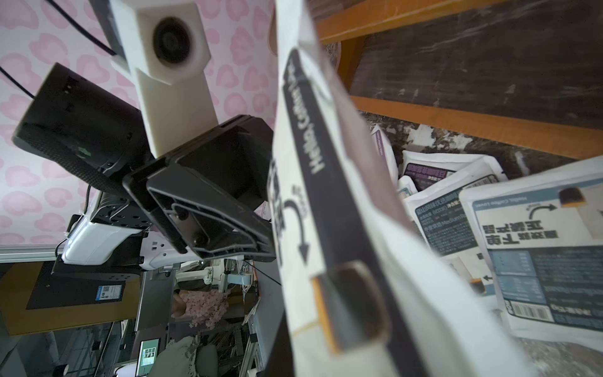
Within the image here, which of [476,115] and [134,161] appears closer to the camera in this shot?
[134,161]

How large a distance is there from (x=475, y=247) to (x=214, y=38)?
70.2 cm

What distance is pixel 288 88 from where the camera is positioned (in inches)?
2.53

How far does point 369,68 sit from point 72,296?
1097mm

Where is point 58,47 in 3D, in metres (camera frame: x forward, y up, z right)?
(0.479, 0.299, -0.549)

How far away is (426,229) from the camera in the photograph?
23.9cm

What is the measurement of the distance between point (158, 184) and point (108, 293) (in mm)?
1000

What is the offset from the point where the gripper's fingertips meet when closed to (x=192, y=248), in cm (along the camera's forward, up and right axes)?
(4.3, 1.4, -7.1)

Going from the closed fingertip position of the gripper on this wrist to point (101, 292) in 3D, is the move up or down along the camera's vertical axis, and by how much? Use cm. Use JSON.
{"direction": "down", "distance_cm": 30.5}

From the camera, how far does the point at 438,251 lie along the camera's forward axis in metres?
0.229

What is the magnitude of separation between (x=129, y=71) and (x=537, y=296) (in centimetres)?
32.6

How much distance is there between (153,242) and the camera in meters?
0.401

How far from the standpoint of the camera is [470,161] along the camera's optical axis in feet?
0.735

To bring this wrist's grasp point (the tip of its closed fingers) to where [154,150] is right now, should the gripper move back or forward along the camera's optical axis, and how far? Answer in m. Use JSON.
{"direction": "forward", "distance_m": 0.043}

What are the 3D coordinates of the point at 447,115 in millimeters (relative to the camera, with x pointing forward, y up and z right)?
(245, 80, 173)

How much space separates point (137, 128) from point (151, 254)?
318mm

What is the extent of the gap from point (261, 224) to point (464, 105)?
0.264m

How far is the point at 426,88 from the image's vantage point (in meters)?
0.278

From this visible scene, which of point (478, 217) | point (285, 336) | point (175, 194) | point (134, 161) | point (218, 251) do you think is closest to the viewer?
point (285, 336)

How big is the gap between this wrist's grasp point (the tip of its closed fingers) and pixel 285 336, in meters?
0.029

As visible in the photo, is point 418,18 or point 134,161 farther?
point 134,161

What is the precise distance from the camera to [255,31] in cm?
60.2

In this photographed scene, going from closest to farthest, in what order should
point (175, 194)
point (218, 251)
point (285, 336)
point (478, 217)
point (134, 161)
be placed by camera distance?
point (285, 336), point (175, 194), point (218, 251), point (134, 161), point (478, 217)

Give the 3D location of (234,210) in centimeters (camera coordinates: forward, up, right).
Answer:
(11.3, -1.0, -3.5)

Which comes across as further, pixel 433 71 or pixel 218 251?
pixel 433 71

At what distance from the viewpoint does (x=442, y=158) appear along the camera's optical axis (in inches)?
9.84

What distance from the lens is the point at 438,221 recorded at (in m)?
0.231
